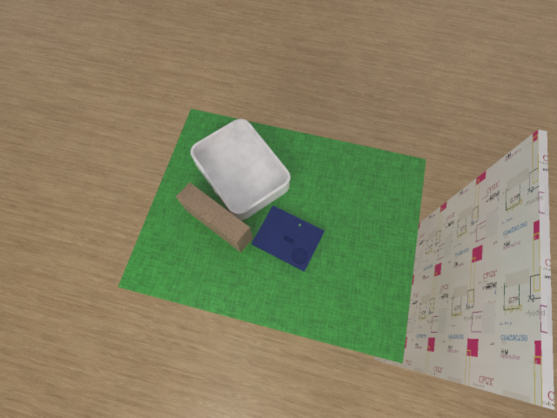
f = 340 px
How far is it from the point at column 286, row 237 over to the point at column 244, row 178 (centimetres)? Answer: 21 cm
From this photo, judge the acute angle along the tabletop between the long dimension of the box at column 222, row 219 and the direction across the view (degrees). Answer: 37 degrees
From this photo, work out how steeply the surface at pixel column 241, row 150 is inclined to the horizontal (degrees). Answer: 0 degrees
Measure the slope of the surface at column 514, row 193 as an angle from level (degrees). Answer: 90 degrees
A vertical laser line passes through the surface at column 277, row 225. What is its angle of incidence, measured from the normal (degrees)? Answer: 0 degrees
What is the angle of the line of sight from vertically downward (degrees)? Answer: 20 degrees
